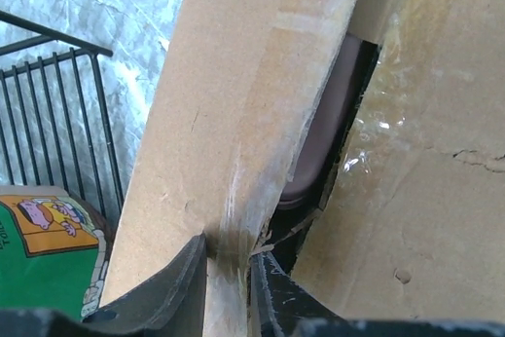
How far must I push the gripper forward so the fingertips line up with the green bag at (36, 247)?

36 mm or so.

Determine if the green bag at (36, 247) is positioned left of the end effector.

Yes.

